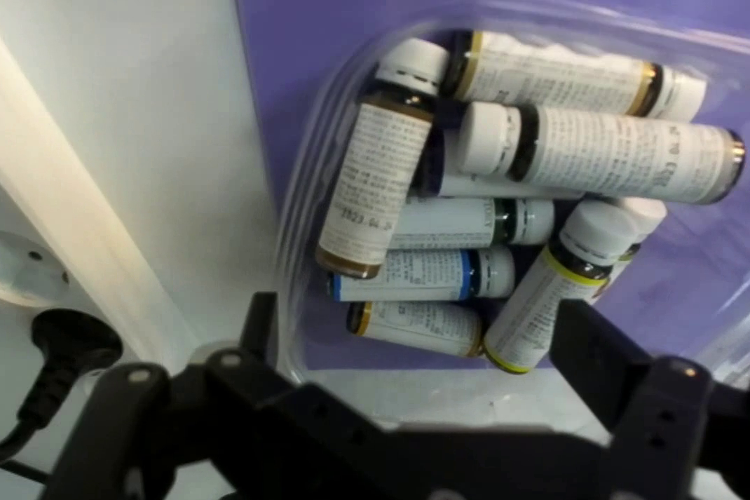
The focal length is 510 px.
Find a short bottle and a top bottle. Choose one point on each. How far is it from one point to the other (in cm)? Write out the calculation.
Short bottle: pixel (394, 116), depth ≈ 15.4 cm
Top bottle: pixel (507, 72), depth ≈ 15.1 cm
Difference across the image ≈ 3.4 cm
Depth difference = 15.4 - 15.1 = 0.3 cm
Total distance = √(difference across the image² + depth difference²) = √(3.4² + 0.3²) = 3.4 cm
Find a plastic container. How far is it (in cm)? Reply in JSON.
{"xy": [685, 302], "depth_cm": 24.0}
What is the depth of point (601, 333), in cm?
13.4
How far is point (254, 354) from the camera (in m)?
0.12
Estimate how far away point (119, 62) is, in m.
0.18
